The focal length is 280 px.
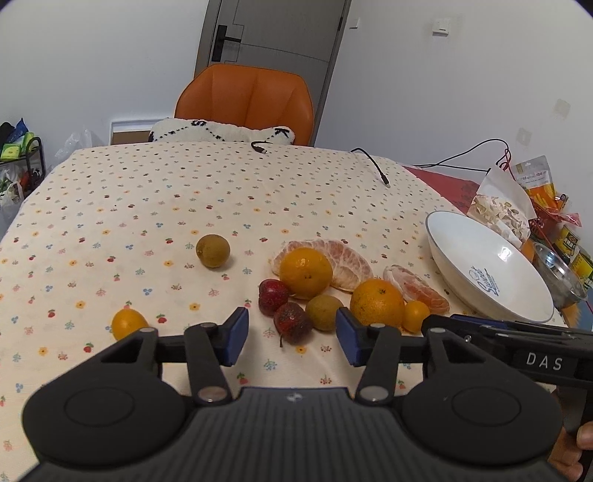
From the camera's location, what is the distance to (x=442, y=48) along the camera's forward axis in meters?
0.845

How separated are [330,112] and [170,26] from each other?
1.181 meters

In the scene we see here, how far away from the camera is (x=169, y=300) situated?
18.3 cm

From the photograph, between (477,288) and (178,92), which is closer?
(477,288)

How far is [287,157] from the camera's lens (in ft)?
1.599

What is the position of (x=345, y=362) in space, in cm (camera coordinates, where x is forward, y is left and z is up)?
(17.3, -3.5, -7.8)

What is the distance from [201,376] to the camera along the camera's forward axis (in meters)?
0.067

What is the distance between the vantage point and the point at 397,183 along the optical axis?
0.519 meters

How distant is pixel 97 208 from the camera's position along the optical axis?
0.247m

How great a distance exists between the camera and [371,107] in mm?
1342

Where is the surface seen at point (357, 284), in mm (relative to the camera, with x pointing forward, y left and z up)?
(227, -53, -31)

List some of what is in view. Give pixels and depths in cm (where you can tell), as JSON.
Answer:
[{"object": "steel bowl", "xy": [560, 274]}, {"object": "brown-green fruit", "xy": [324, 312], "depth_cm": 18.4}, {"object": "orange chair", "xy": [245, 100], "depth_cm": 87.9}, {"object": "small kumquat", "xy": [416, 315], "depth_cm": 19.9}]

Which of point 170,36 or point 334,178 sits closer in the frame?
point 334,178

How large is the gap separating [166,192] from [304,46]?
1.680 m

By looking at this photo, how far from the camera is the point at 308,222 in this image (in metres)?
0.306

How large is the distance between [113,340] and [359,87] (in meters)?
1.685

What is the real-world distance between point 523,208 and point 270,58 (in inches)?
63.32

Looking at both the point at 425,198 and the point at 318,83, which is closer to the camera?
the point at 425,198
